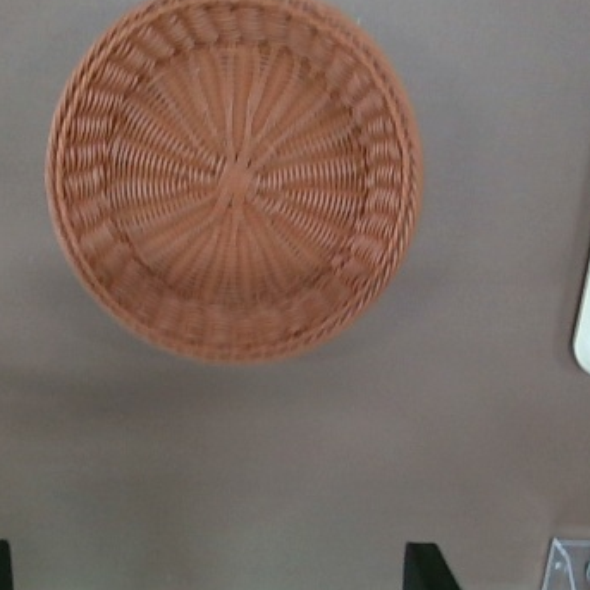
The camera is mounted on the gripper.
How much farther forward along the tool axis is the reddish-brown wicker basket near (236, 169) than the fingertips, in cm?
About 42.0 centimeters.

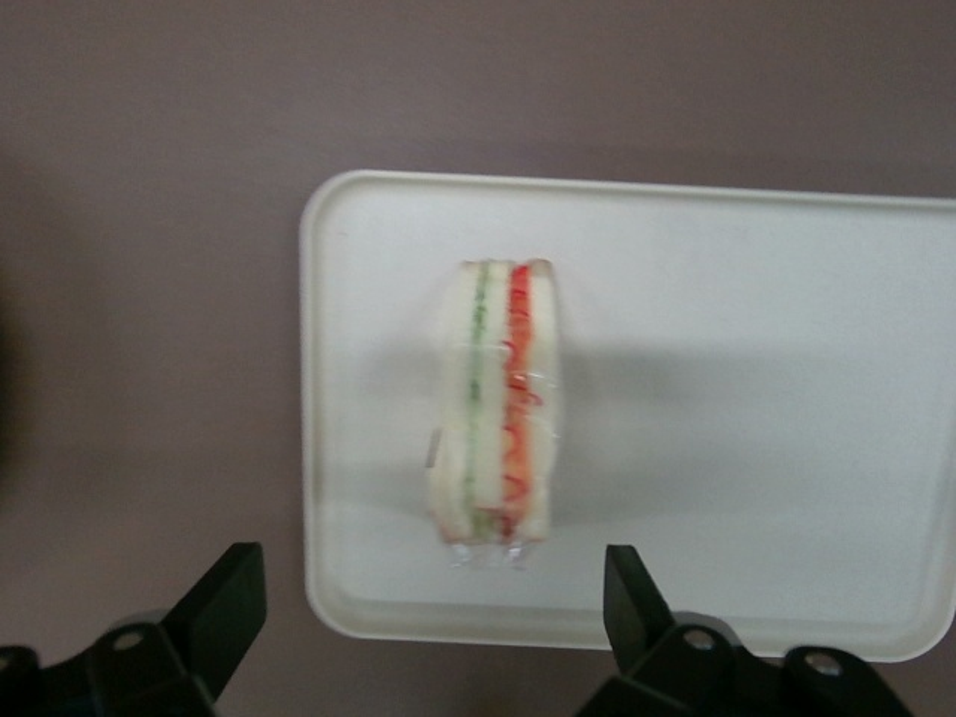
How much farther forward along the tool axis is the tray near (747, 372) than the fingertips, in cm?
About 16.0 centimeters.

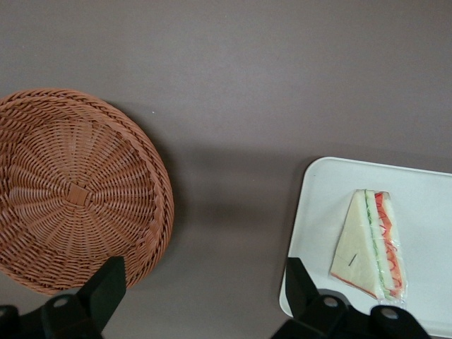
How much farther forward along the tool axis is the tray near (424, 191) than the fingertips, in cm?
About 23.3 centimeters.

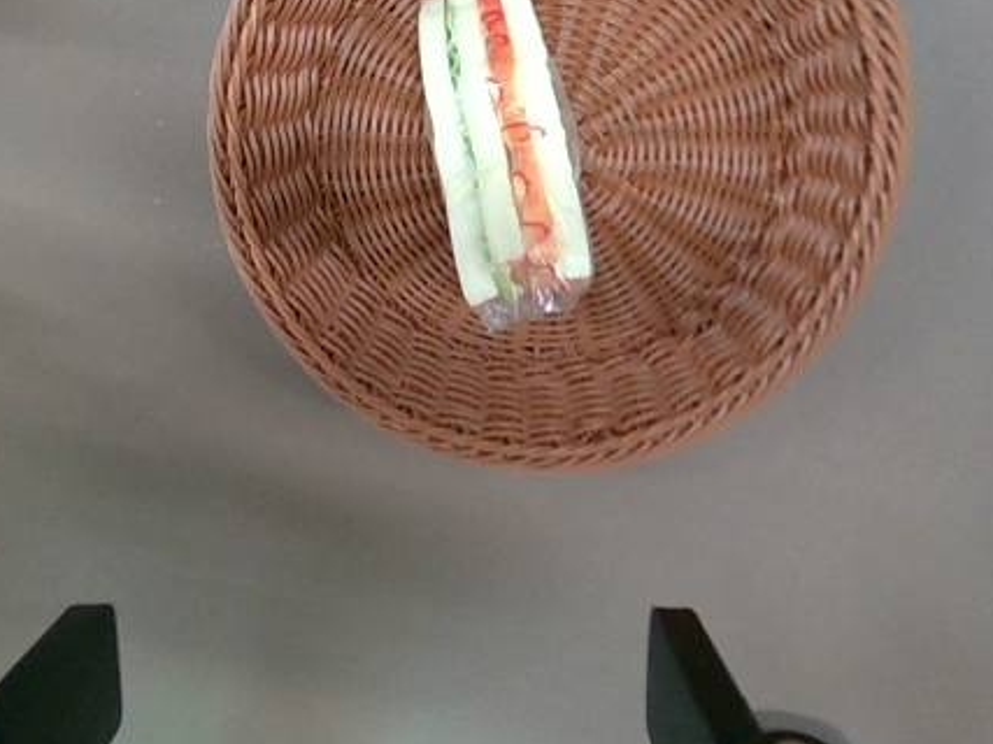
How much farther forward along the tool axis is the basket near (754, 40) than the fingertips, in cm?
About 25.9 centimeters.

